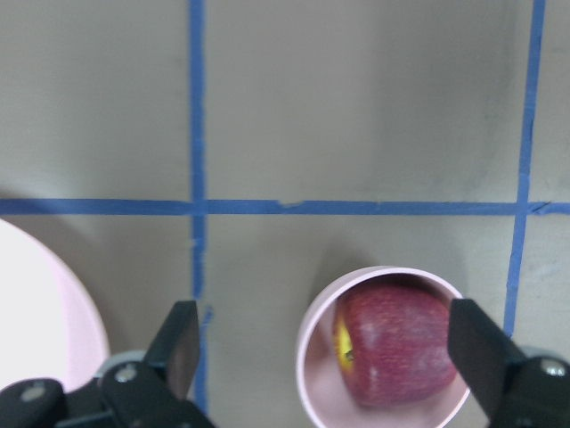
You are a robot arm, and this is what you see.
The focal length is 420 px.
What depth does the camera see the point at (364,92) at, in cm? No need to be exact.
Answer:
28
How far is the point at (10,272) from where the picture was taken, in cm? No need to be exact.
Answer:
25
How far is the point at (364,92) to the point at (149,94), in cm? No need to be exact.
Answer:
14
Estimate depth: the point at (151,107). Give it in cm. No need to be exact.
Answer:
26
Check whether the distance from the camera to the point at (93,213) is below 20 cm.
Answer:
No
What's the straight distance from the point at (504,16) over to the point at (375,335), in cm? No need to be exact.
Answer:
24
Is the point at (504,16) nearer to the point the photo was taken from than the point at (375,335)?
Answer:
No
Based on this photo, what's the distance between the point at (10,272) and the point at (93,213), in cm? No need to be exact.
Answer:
6
